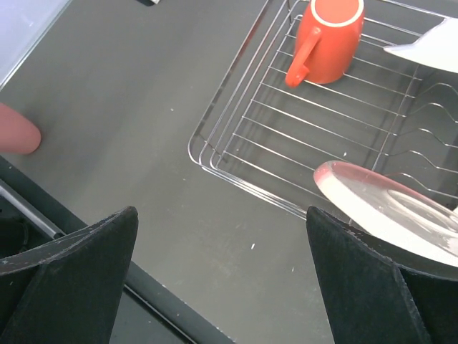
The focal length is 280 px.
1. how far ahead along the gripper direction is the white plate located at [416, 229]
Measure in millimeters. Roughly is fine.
About 17 mm
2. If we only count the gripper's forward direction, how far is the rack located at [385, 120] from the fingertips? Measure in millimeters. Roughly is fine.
About 239 mm
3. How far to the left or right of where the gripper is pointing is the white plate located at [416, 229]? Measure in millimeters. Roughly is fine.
139 mm to the right
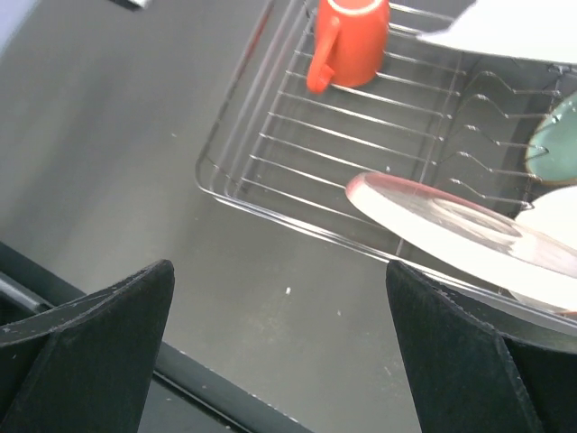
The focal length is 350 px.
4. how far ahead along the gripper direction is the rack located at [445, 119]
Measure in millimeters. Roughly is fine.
About 287 mm
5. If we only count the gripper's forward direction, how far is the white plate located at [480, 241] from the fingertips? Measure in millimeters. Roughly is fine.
About 46 mm
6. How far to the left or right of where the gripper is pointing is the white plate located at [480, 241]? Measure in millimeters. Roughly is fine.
120 mm to the right
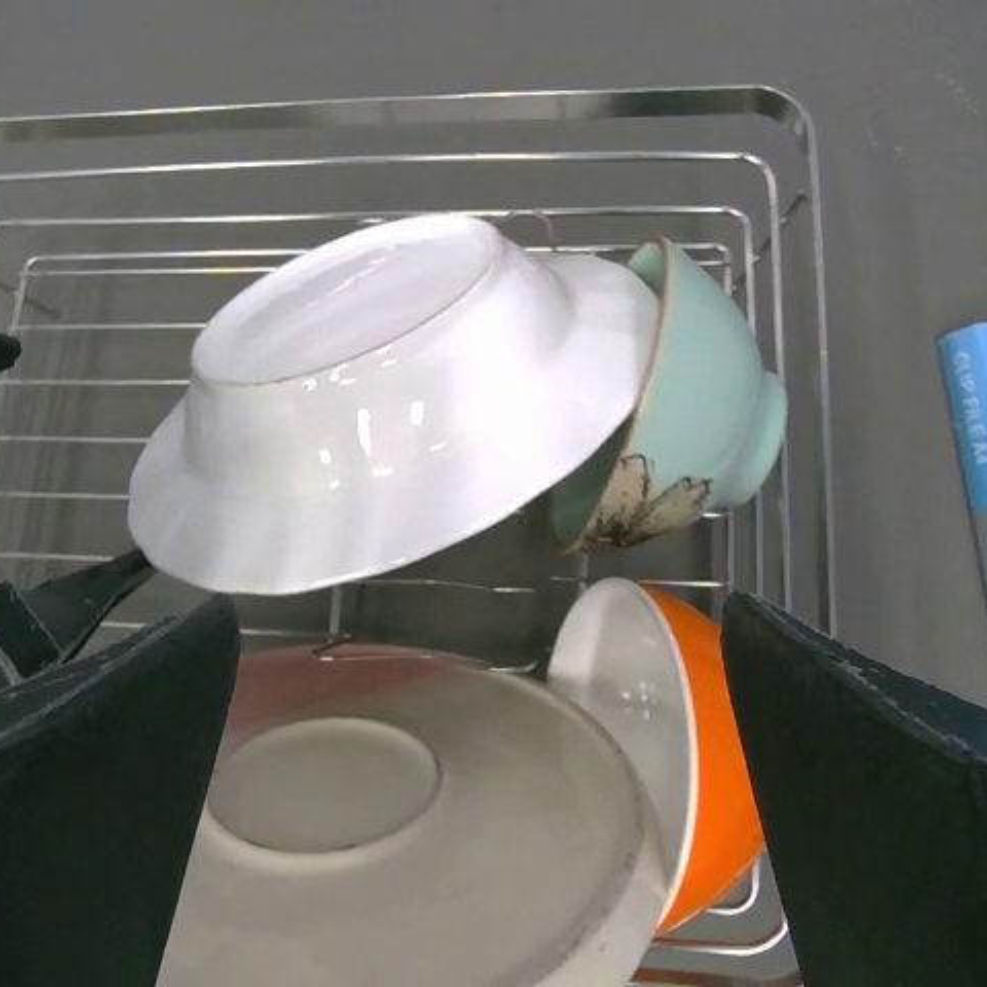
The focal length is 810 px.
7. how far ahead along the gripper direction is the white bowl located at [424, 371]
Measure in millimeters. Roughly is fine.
About 95 mm
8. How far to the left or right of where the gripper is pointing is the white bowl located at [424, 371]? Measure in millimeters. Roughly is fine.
17 mm to the left
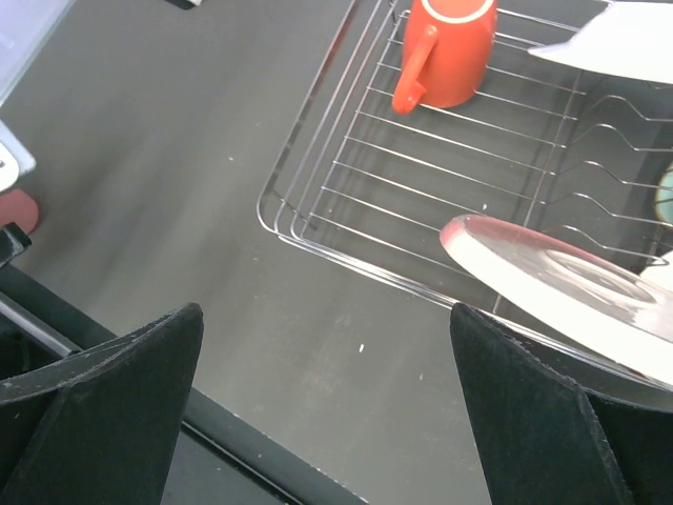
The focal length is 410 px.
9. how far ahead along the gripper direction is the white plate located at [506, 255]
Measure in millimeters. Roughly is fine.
About 72 mm
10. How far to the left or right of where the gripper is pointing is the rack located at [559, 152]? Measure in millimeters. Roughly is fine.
230 mm to the right
